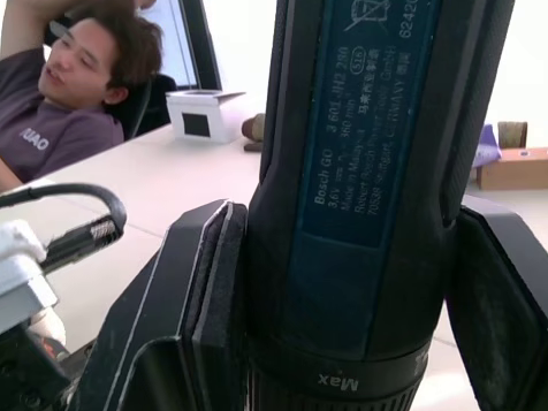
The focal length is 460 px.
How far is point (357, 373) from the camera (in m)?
0.078
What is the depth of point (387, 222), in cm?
6.7
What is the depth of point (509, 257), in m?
0.066
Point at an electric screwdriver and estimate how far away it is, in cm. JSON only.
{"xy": [394, 14], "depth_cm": 6.0}
